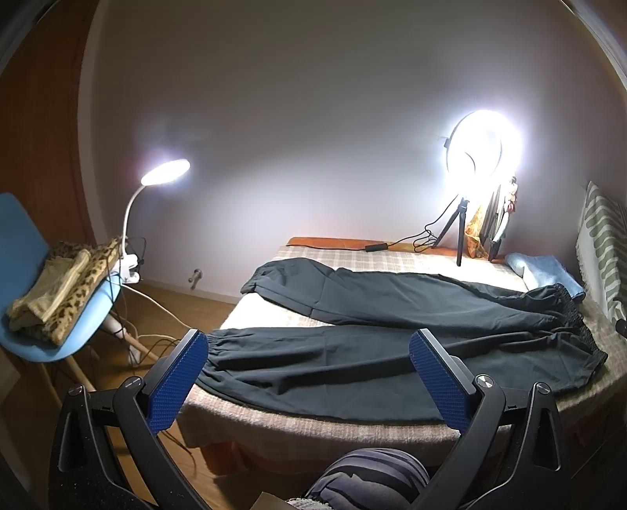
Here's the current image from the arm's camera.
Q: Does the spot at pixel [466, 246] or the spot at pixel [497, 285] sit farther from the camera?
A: The spot at pixel [466, 246].
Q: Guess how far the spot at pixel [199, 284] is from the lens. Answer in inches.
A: 39.6 inches.
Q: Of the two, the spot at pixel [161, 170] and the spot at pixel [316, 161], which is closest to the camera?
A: The spot at pixel [161, 170].
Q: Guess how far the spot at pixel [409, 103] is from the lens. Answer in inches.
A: 20.8 inches.
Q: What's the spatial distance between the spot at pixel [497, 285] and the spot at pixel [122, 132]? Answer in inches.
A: 59.9 inches.
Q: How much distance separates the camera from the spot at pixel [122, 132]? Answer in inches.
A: 28.9 inches.
